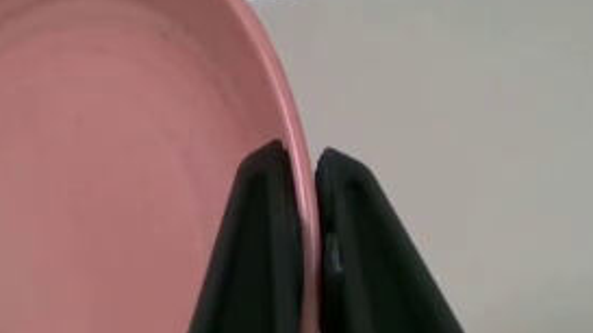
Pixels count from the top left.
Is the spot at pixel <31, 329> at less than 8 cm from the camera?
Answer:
No.
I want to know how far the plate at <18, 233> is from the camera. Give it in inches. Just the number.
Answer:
6.2
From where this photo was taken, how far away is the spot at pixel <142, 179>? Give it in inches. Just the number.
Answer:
5.7
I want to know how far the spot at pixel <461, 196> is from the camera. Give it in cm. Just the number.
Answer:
39.7
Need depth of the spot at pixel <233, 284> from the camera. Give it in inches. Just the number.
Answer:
3.6
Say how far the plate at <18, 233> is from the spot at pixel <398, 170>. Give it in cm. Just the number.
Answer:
30.0
